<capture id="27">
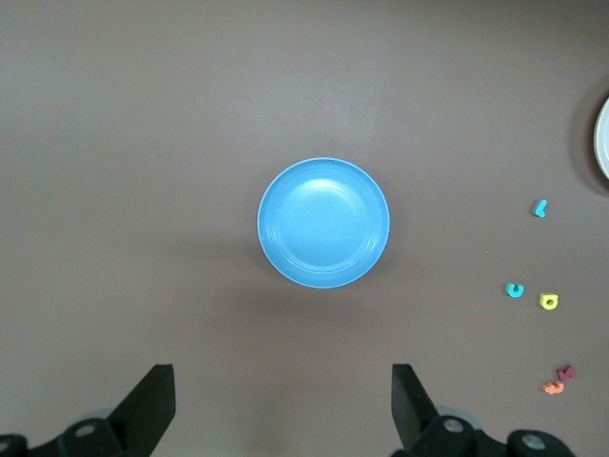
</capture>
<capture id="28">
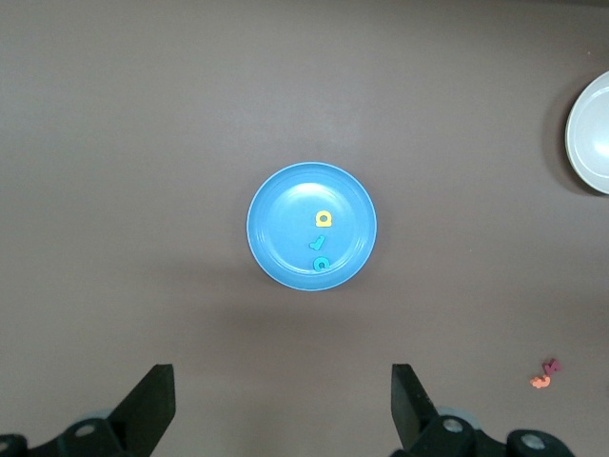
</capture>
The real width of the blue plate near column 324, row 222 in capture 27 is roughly 198 mm.
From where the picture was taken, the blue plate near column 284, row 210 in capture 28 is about 574 mm away.
